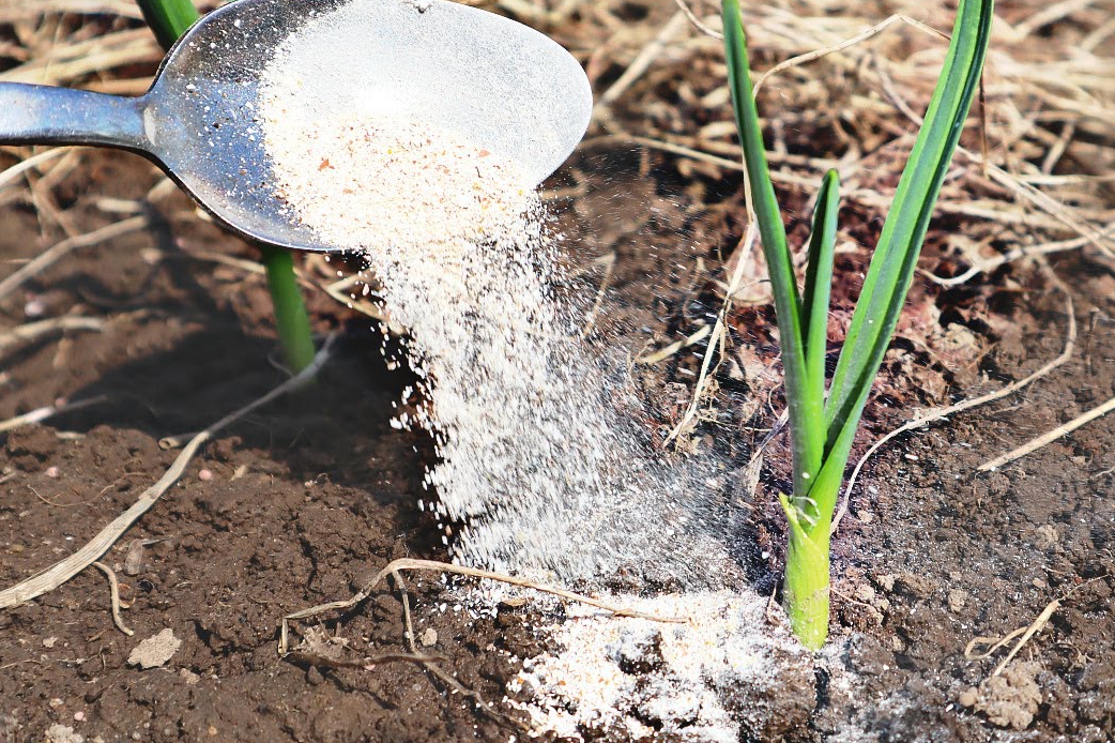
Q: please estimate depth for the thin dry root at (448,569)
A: ~19.9 centimeters
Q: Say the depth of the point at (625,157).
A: ~28.1 centimeters
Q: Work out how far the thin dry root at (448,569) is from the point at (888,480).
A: ~7.0 centimeters
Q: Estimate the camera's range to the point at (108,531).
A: ~20.8 centimeters
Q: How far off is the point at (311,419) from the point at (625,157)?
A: ~8.9 centimeters
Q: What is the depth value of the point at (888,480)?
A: ~21.4 centimeters
